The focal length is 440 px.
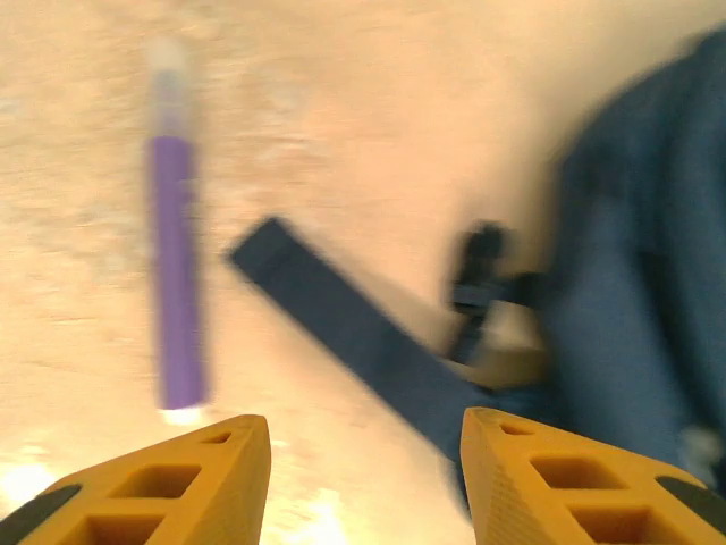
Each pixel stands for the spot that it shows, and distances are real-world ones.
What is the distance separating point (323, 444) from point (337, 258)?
0.238 feet

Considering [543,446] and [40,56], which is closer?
[543,446]

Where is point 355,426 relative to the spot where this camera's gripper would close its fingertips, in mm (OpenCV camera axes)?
(-2, 28, 81)

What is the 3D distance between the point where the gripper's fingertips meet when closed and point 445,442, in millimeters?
64

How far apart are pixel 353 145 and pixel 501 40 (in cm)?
8.9

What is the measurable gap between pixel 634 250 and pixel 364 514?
0.143m

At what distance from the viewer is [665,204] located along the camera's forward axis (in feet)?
0.505

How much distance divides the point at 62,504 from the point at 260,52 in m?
0.164

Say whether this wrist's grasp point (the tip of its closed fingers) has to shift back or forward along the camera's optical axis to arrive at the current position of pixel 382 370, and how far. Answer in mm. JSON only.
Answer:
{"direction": "forward", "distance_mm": 63}

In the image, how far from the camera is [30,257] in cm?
15.0

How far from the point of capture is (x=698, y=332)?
14.9 centimetres

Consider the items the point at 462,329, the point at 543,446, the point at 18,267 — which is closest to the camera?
the point at 543,446

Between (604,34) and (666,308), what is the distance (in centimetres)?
14.4

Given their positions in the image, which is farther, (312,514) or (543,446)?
(312,514)

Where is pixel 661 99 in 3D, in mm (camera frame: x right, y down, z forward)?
(116, -65, 167)

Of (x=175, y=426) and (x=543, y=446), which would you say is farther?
(x=175, y=426)

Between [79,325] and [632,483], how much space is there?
16.4cm

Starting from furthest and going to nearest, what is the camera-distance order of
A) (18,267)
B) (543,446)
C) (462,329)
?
(462,329)
(18,267)
(543,446)

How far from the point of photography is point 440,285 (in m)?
0.187

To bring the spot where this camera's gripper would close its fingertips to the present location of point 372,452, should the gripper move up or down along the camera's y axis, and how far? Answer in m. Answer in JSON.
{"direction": "down", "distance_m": 0.038}

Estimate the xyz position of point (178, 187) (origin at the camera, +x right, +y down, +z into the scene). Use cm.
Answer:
(-6.4, -2.9, 15.7)

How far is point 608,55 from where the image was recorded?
0.707ft

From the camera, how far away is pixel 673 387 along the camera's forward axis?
6.01 inches

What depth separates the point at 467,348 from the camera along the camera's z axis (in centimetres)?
18.1

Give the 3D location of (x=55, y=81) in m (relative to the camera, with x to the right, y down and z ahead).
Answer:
(-0.108, -0.067, 0.155)

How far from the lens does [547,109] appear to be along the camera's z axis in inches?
8.07

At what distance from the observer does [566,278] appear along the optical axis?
0.163 meters
